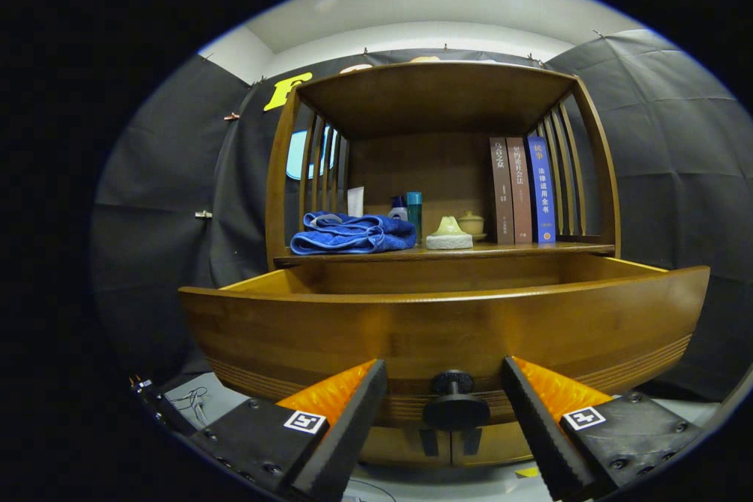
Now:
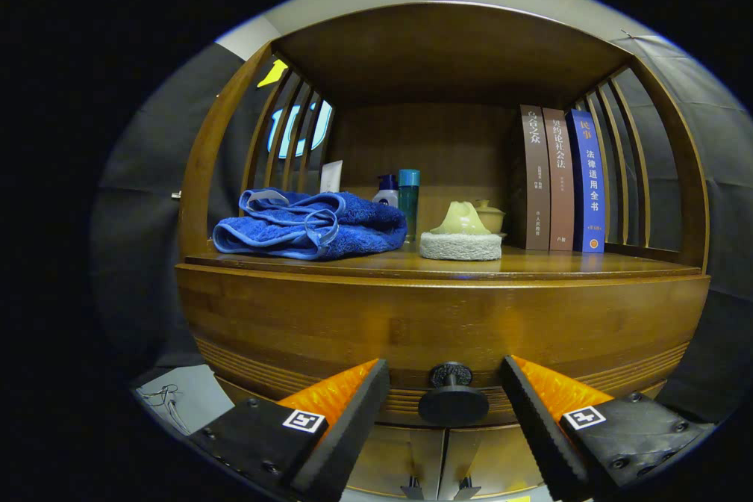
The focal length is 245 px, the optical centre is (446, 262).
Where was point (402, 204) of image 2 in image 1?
[411, 217]
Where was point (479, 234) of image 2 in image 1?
[458, 234]
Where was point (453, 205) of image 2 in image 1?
[443, 218]
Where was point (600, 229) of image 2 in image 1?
[551, 225]
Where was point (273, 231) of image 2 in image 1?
[341, 239]
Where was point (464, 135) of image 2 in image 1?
[452, 159]
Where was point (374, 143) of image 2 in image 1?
[384, 169]
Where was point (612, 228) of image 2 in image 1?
[561, 223]
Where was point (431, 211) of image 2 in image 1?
[431, 221]
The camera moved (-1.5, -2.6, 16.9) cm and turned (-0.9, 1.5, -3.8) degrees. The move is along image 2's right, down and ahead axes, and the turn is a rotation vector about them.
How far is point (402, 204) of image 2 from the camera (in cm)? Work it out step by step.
Match in image 1: (411, 217)
Lens distortion: too large to triangulate
Depth: about 40.6 cm
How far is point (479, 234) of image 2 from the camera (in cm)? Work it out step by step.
Match in image 1: (458, 234)
Lens distortion: small
Corrected for the turn = (458, 234) rotated by (0.9, -1.5, 3.8) degrees = (454, 231)
Shift in x = 454 - 479 = -25 px
Pixels from centre = 454 - 446 = 8 px
Depth = (focal length * move right - pixels from centre * move ahead) / shift = (245 * (-1.5) - 8 * 16.9) / (-25) = (-367.5 - 135.2) / (-25) = -502.7 / (-25) = 20.1 cm
